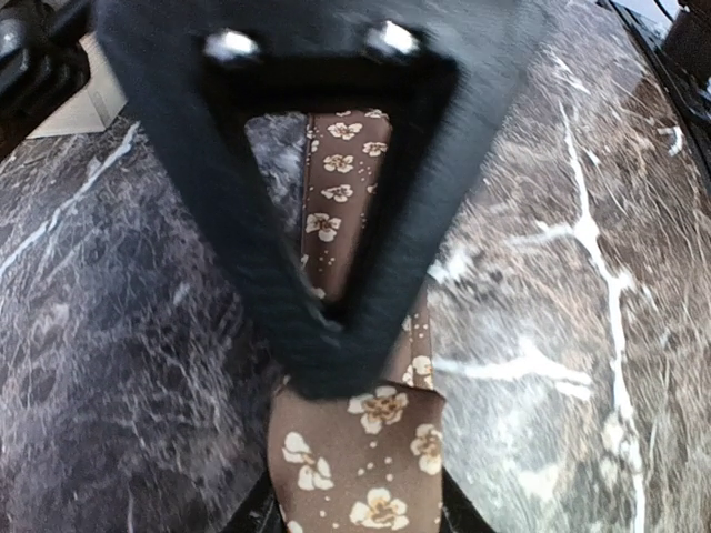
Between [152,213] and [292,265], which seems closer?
[292,265]

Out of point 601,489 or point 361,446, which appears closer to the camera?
point 361,446

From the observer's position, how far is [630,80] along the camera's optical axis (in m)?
0.23

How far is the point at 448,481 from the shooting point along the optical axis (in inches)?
2.89

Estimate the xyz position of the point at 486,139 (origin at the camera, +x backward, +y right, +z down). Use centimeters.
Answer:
(-5.2, 2.1, -1.9)

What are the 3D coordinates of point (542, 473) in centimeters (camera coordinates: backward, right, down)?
(-9.7, 6.2, 6.4)

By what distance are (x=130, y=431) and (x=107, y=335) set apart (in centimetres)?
3.5

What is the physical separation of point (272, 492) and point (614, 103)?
0.29m

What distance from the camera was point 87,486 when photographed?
0.09m

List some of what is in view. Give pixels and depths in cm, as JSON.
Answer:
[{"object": "fabric", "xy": [356, 515], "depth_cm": 5.7}]

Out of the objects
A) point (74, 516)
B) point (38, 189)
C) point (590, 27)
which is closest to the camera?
point (74, 516)

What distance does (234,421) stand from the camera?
0.337 ft

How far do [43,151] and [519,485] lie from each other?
10.30 inches

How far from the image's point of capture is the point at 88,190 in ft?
0.47

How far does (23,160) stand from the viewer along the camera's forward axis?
6.05 inches

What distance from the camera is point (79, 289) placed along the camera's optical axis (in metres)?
0.12

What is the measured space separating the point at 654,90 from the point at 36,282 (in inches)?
17.02

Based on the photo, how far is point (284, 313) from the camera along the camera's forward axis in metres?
0.06
